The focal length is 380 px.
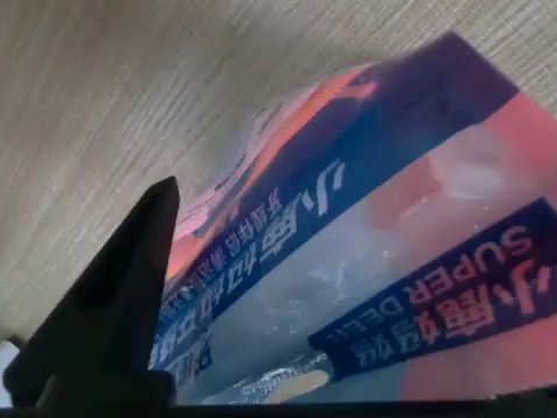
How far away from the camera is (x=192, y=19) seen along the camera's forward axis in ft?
0.702

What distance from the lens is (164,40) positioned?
222mm

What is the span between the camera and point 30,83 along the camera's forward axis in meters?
0.253

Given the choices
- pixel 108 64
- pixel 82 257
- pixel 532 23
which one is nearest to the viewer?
pixel 532 23

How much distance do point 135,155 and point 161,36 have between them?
80mm

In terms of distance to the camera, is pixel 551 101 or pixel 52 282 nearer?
pixel 551 101

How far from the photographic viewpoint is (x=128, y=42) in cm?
22.7

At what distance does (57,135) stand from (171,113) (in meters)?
0.093

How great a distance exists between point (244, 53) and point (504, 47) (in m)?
0.134

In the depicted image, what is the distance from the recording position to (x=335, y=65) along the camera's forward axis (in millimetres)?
208

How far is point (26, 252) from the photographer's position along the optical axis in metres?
0.319

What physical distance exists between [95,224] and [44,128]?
0.078 metres

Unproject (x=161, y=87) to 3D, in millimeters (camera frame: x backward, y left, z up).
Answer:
(-234, 73, 76)

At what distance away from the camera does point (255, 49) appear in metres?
0.213

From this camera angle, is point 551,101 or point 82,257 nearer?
point 551,101

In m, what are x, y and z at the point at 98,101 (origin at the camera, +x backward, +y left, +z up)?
(-0.247, 0.119, 0.071)

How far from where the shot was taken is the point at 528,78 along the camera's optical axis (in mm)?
192
